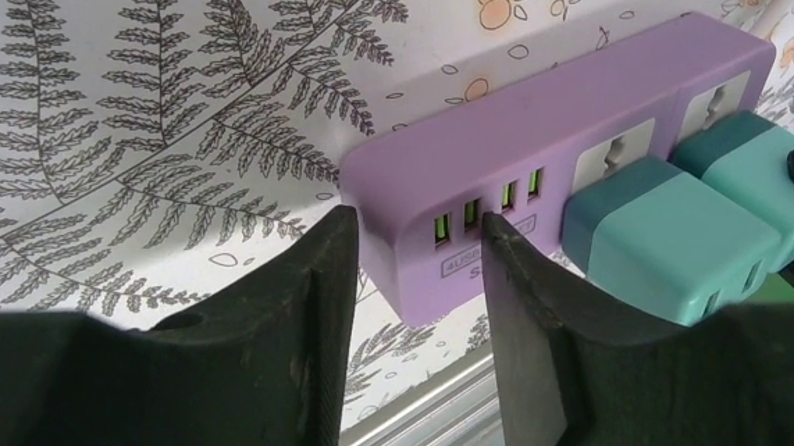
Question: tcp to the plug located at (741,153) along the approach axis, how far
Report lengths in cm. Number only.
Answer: 3.4

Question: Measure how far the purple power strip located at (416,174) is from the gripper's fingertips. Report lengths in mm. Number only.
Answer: 16

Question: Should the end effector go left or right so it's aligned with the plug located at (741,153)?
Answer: right

